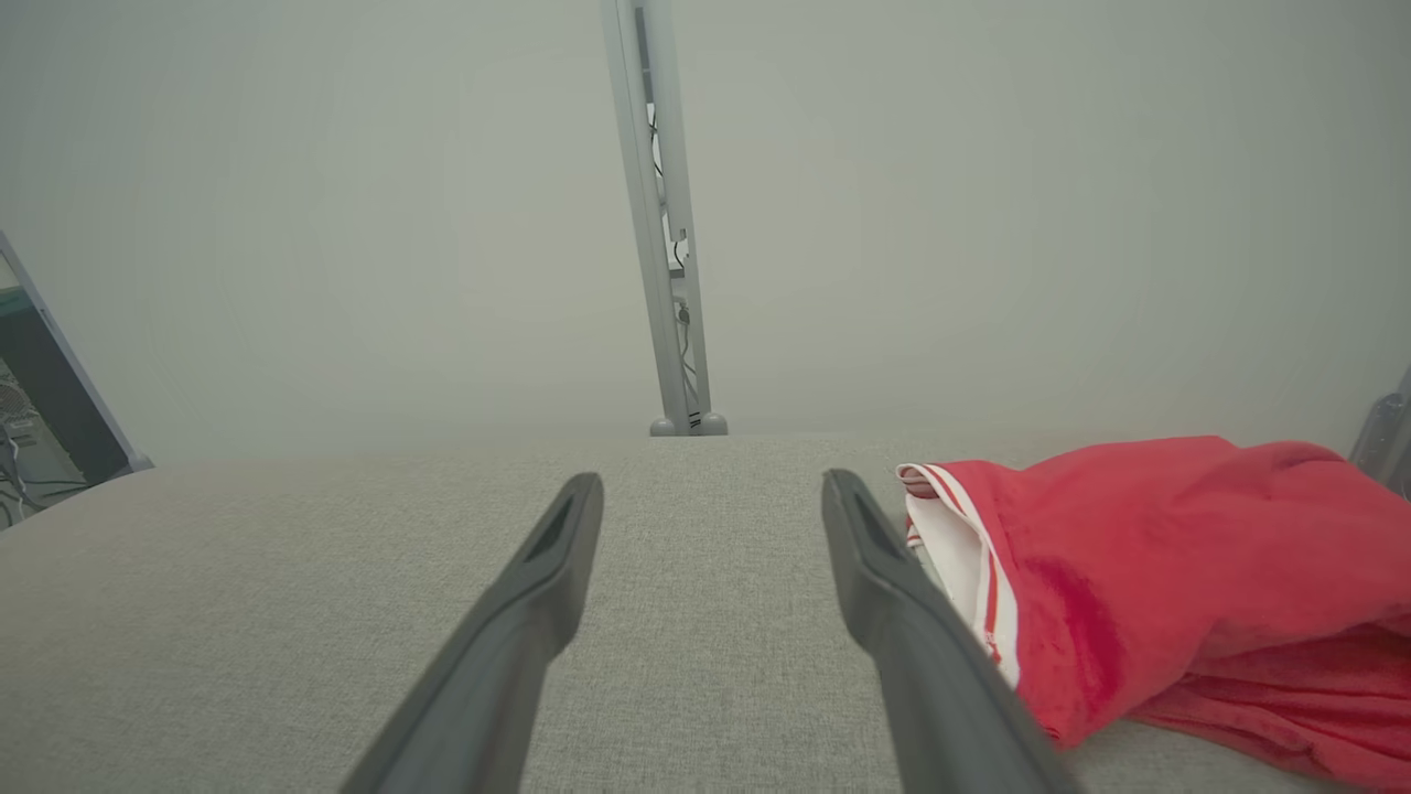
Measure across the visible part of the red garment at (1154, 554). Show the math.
Physical size ≈ 12.5 cm
Edge pixels: (1154, 441), (1154, 723)
Size in the image = 723 − 441 = 282 px
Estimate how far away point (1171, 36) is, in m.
0.52
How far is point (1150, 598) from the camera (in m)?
0.19
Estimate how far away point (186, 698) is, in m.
0.27
